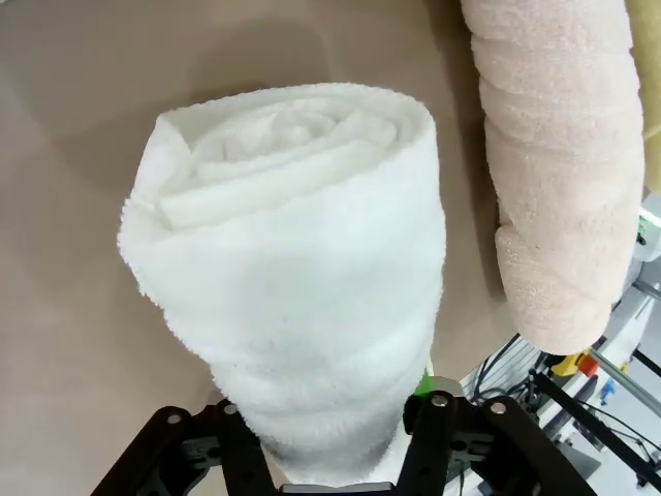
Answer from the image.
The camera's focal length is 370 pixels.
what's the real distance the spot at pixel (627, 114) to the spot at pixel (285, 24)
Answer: Around 0.137 m.
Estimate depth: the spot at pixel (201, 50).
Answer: 0.106 m or so.
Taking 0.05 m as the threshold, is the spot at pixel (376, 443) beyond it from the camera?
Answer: yes
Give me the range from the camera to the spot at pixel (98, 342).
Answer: Looks like 0.133 m.
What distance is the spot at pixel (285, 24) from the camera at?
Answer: Its depth is about 0.112 m.
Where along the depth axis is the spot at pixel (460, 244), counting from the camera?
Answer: Approximately 0.190 m.
